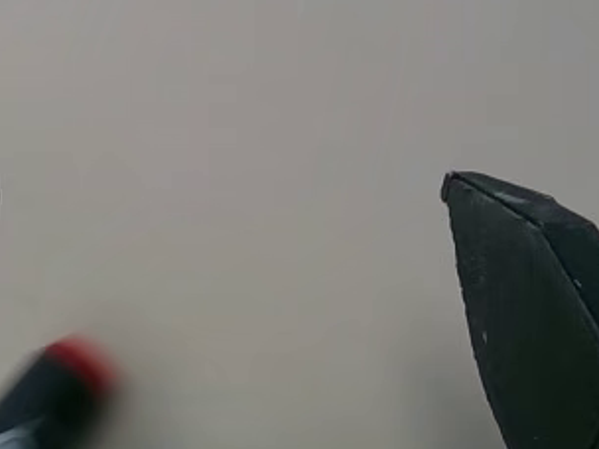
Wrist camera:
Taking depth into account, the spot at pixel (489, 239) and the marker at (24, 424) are 9 centimeters apart.
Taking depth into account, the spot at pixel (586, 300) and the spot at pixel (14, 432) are 10 centimeters apart.
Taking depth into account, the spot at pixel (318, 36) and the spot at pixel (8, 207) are 11 centimeters apart.
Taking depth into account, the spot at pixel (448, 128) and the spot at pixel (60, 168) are 11 centimeters apart.
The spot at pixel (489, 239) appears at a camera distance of 12 centimeters.
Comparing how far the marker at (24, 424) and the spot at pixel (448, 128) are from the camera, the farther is the spot at pixel (448, 128).
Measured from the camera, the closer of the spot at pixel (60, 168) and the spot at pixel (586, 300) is the spot at pixel (586, 300).
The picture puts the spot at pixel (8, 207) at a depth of 18 centimeters.
